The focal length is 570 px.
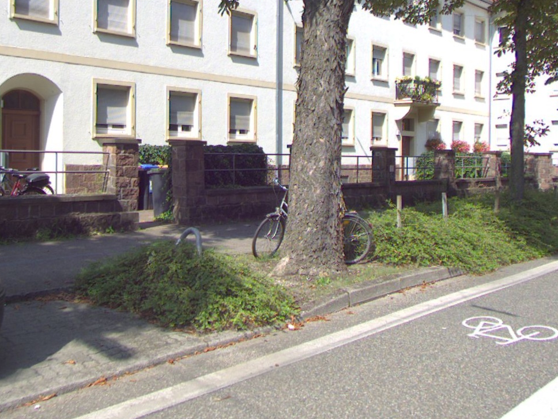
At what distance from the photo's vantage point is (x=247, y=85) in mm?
20614

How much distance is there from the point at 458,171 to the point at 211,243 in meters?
17.2

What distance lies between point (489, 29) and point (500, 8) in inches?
909

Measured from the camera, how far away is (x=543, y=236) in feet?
35.0

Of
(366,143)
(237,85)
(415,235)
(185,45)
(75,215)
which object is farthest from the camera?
(366,143)

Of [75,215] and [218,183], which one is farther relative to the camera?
[218,183]

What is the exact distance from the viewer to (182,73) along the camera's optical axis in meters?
18.3

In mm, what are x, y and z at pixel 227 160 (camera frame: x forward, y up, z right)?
(12531, 1040, -1126)

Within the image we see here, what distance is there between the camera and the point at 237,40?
66.7 ft

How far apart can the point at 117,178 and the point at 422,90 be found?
23.2 meters

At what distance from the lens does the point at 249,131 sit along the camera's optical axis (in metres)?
21.1

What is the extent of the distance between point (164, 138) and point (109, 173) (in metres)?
8.16

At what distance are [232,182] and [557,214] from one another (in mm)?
6192

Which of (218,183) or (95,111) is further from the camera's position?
(95,111)

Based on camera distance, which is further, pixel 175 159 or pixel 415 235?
pixel 175 159

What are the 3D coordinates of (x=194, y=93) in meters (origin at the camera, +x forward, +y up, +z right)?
(18.90, 3.75, -2.84)

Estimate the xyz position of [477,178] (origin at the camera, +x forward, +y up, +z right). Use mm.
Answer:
(20476, 1063, 6505)

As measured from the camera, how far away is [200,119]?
19039 mm

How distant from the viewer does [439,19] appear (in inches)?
1234

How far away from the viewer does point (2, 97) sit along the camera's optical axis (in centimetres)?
1454

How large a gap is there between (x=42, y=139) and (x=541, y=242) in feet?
40.1

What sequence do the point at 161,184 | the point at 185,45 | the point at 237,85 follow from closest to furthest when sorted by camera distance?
the point at 161,184
the point at 185,45
the point at 237,85

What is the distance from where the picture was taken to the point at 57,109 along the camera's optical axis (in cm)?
1521
